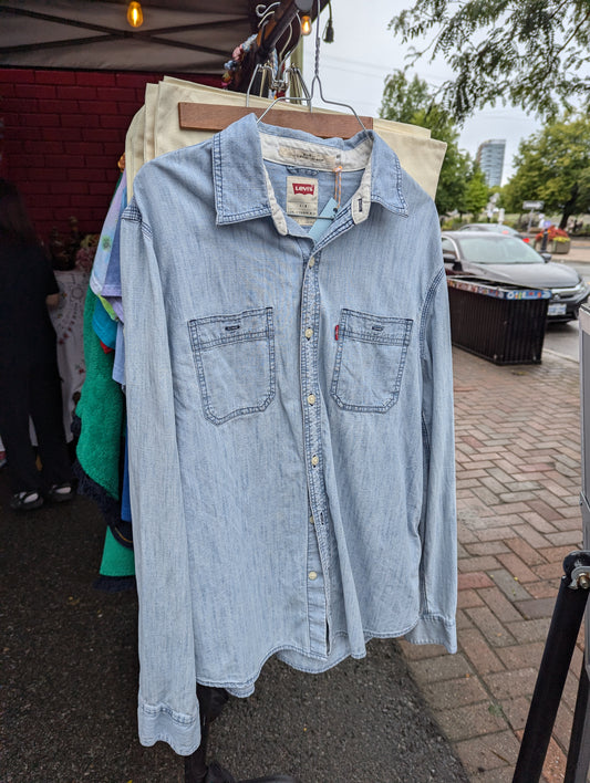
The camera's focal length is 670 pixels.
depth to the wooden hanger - 921 mm.
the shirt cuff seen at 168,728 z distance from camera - 878 mm.
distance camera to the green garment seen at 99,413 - 960 mm.
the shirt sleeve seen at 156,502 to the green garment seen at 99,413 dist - 199 mm.
